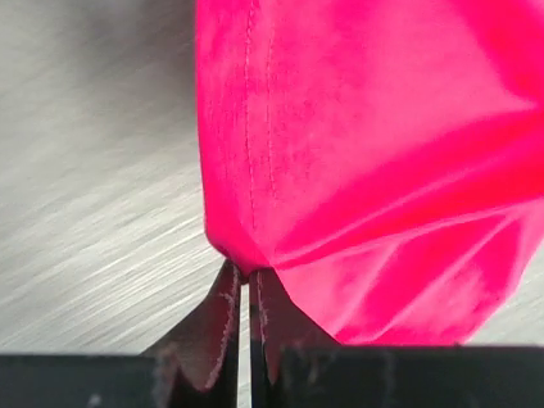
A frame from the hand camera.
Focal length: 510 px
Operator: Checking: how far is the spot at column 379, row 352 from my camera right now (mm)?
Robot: approximately 35 mm
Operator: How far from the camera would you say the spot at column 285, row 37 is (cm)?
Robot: approximately 18.4 cm
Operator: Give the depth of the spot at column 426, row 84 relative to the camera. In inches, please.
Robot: approximately 8.3 in
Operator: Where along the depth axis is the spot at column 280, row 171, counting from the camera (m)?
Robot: approximately 0.205 m
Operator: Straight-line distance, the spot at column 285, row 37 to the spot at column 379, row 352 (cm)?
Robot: approximately 16.5 cm
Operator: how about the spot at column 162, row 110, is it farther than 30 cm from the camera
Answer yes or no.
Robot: no
